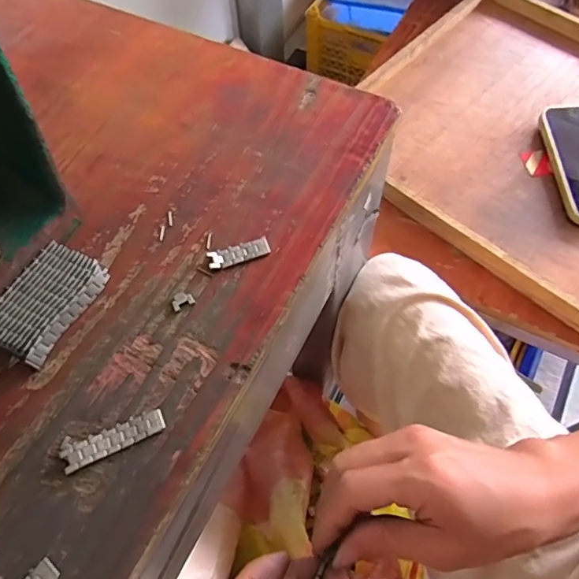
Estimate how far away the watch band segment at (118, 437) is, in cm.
26.2
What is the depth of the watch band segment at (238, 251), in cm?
31.1
